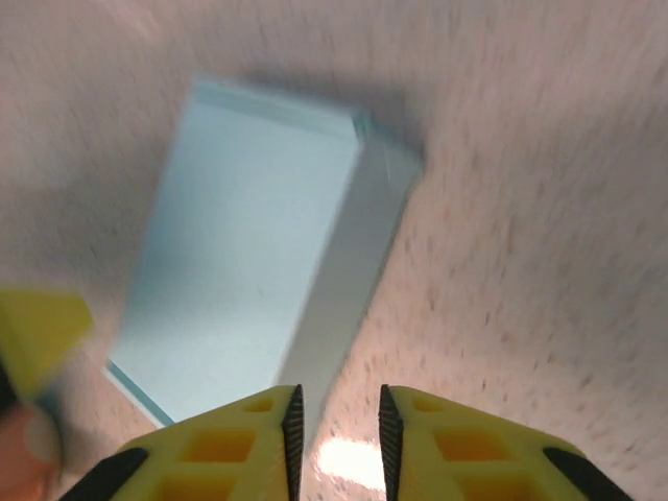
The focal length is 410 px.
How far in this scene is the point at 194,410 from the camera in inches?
6.82

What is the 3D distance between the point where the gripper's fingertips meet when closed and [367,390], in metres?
0.090

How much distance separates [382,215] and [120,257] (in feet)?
0.662

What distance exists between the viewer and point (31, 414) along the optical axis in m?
0.281

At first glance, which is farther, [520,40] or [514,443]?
[520,40]

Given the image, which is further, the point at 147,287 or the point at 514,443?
the point at 147,287

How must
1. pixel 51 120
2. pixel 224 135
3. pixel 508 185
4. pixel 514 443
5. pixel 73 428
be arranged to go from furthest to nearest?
pixel 51 120 > pixel 73 428 > pixel 224 135 > pixel 508 185 > pixel 514 443

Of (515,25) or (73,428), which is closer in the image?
(515,25)

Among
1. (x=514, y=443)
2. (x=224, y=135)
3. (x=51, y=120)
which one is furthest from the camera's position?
(x=51, y=120)

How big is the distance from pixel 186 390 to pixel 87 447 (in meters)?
0.166

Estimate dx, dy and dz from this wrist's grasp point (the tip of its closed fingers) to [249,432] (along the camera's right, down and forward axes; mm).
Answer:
(-16, -4, -24)

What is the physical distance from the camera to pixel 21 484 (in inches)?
10.01

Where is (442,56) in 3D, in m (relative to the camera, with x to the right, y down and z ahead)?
(0.046, -0.085, 0.175)

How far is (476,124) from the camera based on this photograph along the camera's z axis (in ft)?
0.541

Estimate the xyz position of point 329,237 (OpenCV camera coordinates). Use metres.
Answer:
(-0.002, -0.006, 0.146)

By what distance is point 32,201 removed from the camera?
1.149 ft

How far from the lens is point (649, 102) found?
13.6 cm

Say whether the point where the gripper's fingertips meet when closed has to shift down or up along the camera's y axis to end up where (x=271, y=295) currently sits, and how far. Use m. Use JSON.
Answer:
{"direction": "up", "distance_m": 0.019}

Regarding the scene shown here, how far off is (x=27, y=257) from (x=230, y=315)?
0.286 m

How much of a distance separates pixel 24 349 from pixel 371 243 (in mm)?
121

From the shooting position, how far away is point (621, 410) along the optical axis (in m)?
0.133

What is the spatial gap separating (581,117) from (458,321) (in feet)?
0.287

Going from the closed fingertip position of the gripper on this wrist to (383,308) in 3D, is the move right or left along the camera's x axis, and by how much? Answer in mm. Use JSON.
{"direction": "right", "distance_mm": 20}

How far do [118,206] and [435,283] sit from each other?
0.758 feet

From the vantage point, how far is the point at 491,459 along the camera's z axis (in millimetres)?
70

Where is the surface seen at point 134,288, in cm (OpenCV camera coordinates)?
(-10.1, 1.7, 20.3)

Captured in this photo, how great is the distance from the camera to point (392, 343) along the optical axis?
0.175m
